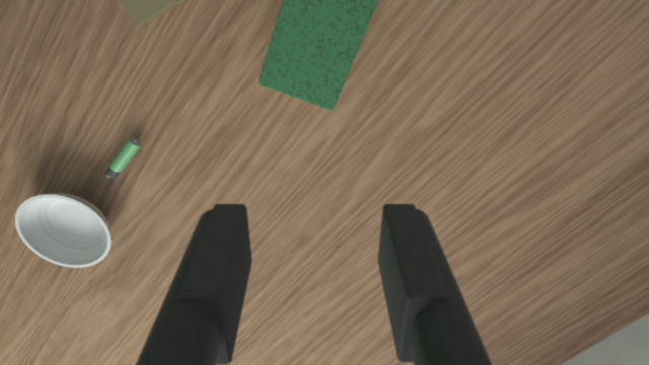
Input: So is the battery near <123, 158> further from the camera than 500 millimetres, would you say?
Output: no
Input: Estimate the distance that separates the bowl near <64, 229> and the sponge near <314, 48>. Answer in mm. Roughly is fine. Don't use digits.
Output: three hundred millimetres
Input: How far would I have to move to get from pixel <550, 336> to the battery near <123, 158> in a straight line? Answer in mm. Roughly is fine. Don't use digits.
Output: five hundred two millimetres
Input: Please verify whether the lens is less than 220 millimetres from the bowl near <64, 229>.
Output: no
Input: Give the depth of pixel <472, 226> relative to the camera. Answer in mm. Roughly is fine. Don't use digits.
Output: three hundred ninety-five millimetres
